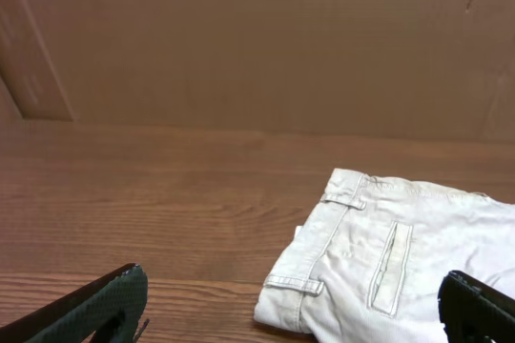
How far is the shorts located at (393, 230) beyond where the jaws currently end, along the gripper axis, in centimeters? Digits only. 19.7
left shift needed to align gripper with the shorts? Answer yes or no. no
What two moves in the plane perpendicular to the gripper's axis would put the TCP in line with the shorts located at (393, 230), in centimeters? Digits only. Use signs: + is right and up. 10.4, -12.7
